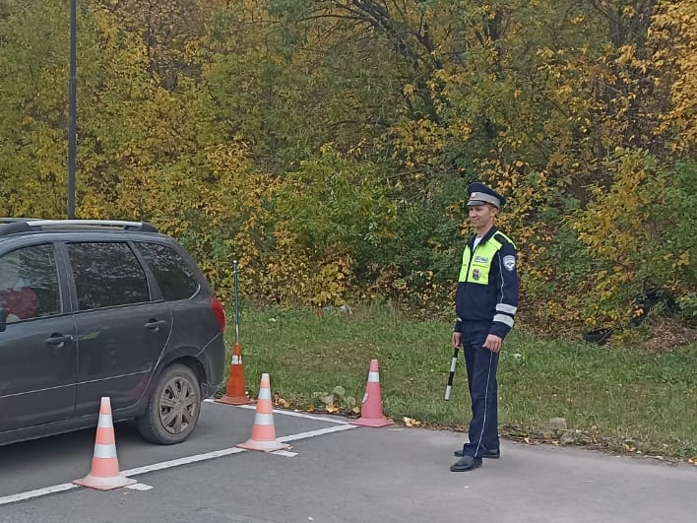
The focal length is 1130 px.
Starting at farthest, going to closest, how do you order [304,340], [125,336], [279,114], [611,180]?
[279,114] → [611,180] → [304,340] → [125,336]

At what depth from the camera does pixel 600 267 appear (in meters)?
19.5

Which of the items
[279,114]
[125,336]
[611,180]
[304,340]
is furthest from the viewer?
[279,114]

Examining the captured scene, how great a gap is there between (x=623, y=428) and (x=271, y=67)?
17.9m

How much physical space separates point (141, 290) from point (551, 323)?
13711 millimetres

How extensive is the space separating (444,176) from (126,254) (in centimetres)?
1576

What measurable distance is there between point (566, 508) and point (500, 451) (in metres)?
1.68

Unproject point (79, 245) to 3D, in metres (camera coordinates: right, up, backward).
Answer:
(-1.98, 0.12, -8.24)

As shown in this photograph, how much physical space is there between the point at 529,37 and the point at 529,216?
10.9ft

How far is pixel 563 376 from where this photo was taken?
44.2ft

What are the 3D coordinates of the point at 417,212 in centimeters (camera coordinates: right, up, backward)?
(138, 97, -2358)

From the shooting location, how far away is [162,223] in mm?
26741

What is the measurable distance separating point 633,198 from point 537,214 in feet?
11.8

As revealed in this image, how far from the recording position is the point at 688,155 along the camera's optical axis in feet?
62.1

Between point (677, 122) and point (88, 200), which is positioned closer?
point (677, 122)

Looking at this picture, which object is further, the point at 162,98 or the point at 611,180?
the point at 162,98

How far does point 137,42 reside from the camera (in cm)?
3003

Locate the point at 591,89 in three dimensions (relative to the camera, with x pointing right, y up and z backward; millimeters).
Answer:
(4240, 3001, -21156)

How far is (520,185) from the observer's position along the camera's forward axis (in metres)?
22.0

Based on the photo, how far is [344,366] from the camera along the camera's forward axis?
13588mm

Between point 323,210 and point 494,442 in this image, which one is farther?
point 323,210

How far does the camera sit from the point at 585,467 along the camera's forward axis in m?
8.85

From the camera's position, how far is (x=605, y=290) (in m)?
19.0
